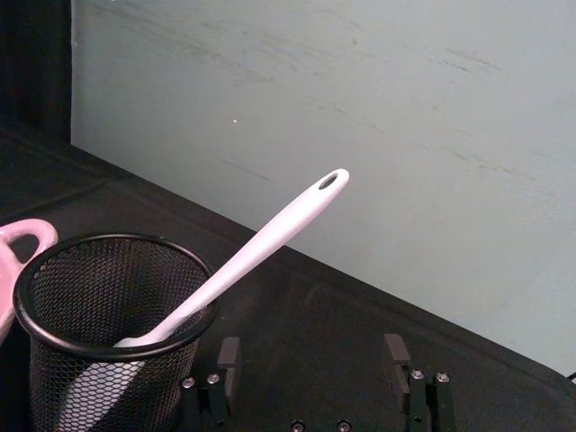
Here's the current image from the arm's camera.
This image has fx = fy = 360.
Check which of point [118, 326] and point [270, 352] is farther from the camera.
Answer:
Between point [118, 326] and point [270, 352], the object deeper in the scene is point [270, 352].
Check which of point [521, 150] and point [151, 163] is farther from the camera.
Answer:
Between point [521, 150] and point [151, 163], the object deeper in the scene is point [151, 163].
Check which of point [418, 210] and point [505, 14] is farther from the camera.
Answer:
Between point [418, 210] and point [505, 14], the object deeper in the scene is point [418, 210].
